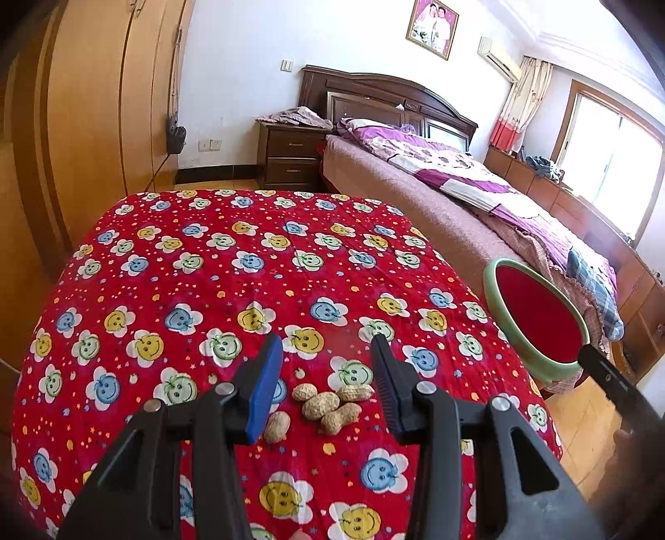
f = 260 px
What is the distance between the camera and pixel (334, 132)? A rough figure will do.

167 centimeters

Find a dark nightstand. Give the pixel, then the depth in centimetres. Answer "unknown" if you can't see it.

(291, 156), 159 centimeters

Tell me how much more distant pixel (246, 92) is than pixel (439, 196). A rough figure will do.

40 centimeters

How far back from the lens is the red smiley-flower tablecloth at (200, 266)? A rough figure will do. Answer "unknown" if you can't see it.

27 centimeters

